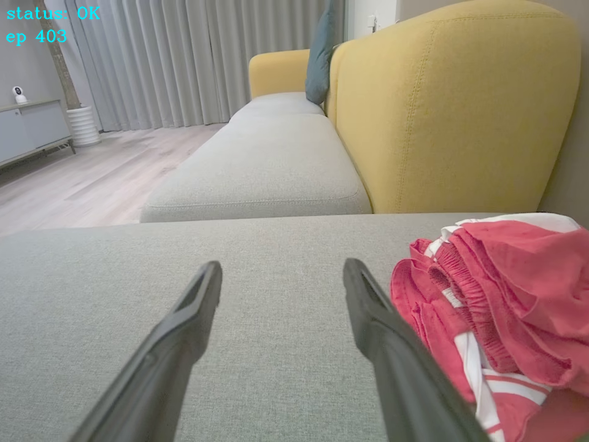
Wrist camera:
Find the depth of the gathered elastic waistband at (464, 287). 22.9 cm.
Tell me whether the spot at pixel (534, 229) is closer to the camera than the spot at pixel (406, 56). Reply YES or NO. YES.
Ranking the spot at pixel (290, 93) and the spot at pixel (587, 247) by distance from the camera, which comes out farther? The spot at pixel (290, 93).
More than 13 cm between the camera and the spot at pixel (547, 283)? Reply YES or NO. YES.
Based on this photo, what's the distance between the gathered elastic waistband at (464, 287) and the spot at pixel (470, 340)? 4.8 cm.
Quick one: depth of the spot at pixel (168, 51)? 346.1 cm.
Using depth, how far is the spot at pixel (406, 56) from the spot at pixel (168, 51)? 369.7 cm.
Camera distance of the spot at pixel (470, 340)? 23.8 cm.
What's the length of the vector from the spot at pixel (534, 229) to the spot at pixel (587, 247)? 4.2 cm.
